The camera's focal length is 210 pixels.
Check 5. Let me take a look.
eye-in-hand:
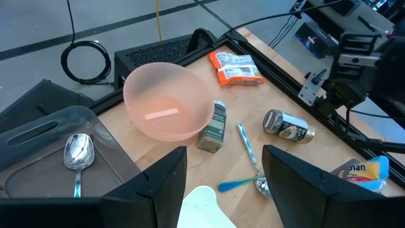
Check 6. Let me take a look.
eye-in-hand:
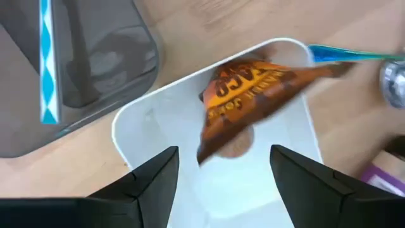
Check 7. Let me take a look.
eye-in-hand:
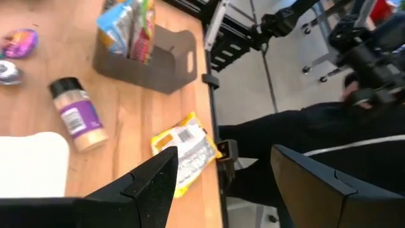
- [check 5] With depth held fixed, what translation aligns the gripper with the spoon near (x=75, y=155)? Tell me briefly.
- It needs 20.7 centimetres left and 10.7 centimetres down.
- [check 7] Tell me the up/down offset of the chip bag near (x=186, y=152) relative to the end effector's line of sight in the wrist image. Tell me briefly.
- Looks like 14.7 centimetres down.
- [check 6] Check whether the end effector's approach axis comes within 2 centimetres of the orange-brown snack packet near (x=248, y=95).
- No
